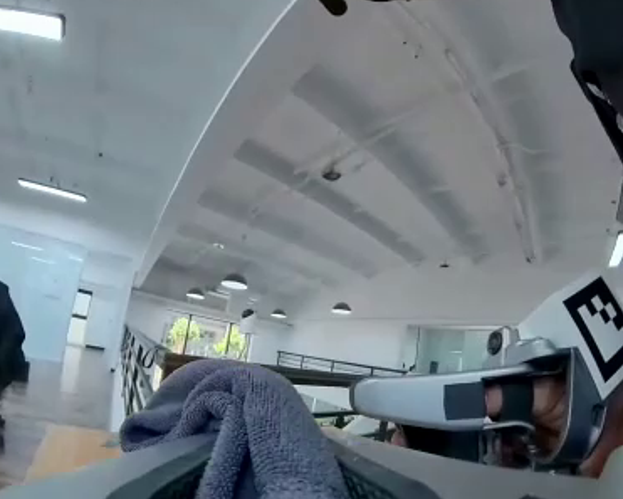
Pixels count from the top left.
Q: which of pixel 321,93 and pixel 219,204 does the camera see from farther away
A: My answer is pixel 219,204.
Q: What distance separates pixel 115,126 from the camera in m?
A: I'd say 2.87 m.
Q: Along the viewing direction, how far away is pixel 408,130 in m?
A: Roughly 2.95 m.
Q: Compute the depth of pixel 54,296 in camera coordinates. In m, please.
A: It's roughly 3.16 m from the lens.
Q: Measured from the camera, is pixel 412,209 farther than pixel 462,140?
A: yes
